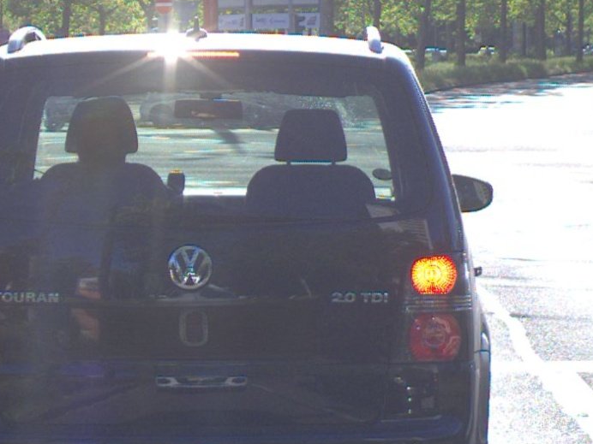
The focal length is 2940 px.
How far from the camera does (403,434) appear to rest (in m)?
8.08

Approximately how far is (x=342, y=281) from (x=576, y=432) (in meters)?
4.69

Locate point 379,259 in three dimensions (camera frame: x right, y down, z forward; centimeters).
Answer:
(22, 10, 800)

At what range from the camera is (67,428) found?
315 inches

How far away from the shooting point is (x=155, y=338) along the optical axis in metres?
8.08

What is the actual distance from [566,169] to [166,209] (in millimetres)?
32662

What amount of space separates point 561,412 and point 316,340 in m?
5.34

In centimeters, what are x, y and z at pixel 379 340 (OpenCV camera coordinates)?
(22, 32, 802)

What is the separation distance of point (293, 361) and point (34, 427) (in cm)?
73

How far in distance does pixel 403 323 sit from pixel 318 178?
1.51 feet

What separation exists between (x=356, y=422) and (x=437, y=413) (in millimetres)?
219

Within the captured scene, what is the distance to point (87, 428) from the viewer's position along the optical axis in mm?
8029

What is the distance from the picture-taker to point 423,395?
26.4 feet

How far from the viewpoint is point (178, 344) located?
8021 mm

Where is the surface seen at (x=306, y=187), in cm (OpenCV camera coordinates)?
(3, -11, 962)

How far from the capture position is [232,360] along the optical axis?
8.07 meters

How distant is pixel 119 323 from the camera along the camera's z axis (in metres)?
7.71

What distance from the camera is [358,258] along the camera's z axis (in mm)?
8000
